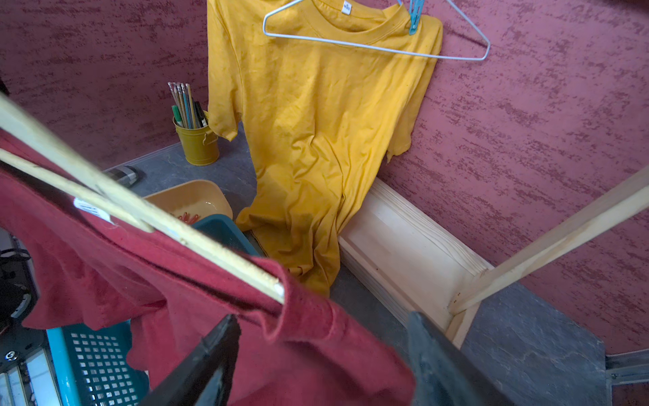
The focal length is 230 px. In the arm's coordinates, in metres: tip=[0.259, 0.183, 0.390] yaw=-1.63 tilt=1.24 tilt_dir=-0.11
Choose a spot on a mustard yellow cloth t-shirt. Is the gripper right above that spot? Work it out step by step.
Mustard yellow cloth t-shirt: at (325, 103)
Going straight down, the gripper lands: below the picture
Gap right in the picture ~ 0.023 m
Gap up in the picture ~ 0.436 m
Picture right, in the arm's axes = (cos(yaw), sin(yaw)) = (cos(-1.63), sin(-1.63)) = (-0.059, -0.998)
Picture up, in the arm's axes = (-sin(yaw), cos(yaw)) = (0.998, -0.059)
Move = gap right * picture right + gap up * picture up = 0.023 * (-0.059, -0.998) + 0.436 * (0.998, -0.059) = (0.434, -0.049) m
Target = tip + move = (0.259, 0.183) + (0.434, -0.049) = (0.693, 0.134) m
Distance to move = sqrt(0.434**2 + (-0.049)**2) = 0.437 m
Lined up (within 0.02 m)? 0.437 >= 0.02, so no
